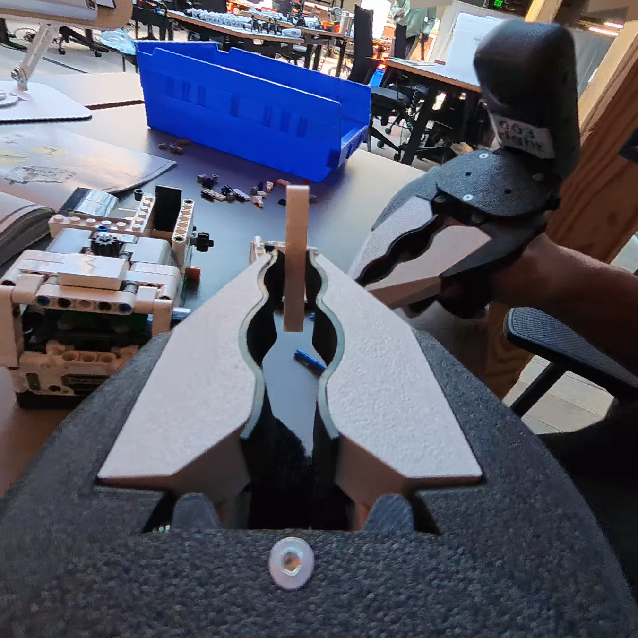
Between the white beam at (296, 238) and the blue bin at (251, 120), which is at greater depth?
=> the blue bin
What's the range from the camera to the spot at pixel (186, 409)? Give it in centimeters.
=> approximately 7.5 cm
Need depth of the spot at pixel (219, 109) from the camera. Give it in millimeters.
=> approximately 468 mm
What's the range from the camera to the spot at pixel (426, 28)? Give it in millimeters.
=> approximately 4314 mm
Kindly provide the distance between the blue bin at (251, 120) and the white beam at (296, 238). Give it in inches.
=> approximately 16.1 in
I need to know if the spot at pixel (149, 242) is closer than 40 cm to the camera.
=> yes
